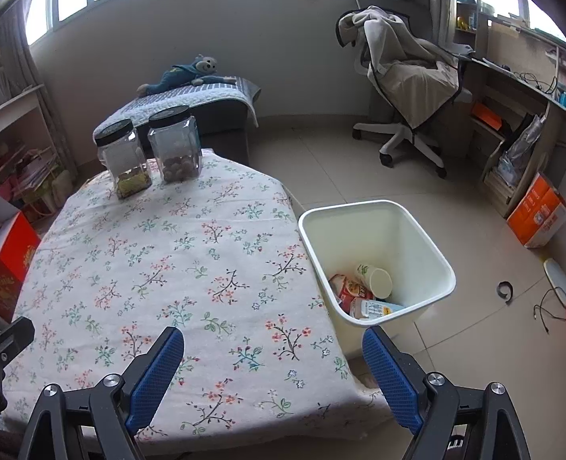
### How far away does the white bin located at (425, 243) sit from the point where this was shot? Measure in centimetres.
Approx. 38 centimetres

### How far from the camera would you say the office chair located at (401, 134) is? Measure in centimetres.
Approx. 115 centimetres

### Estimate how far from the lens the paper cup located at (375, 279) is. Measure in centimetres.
Approx. 48 centimetres

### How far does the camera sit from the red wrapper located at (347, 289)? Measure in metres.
Approx. 0.49 metres

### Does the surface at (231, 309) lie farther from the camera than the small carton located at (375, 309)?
No

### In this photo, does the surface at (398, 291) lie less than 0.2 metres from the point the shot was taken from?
No

